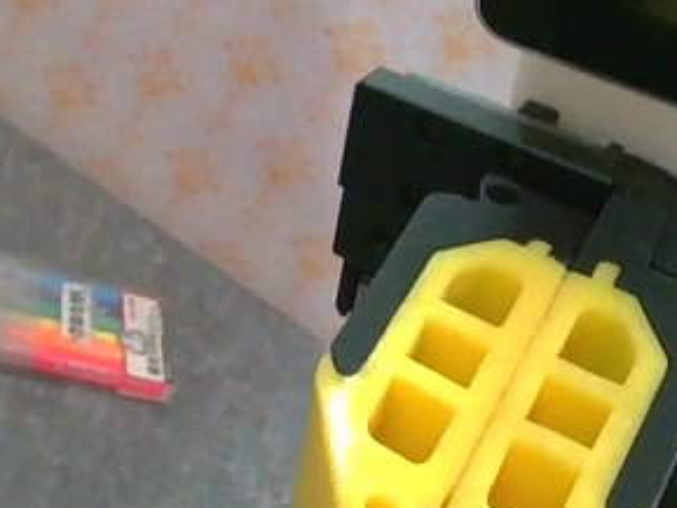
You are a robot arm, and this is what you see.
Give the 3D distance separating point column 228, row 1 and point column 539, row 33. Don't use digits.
Sixty-nine centimetres.
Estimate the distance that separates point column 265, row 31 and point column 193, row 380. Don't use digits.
Thirty-one centimetres.
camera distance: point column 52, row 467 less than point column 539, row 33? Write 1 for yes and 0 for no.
0
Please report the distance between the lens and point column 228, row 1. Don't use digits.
Eighty centimetres.
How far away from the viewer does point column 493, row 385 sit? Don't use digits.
Thirteen centimetres.
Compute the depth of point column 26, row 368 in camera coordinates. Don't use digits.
Sixty-one centimetres.
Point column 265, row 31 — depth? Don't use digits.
Eighty centimetres.
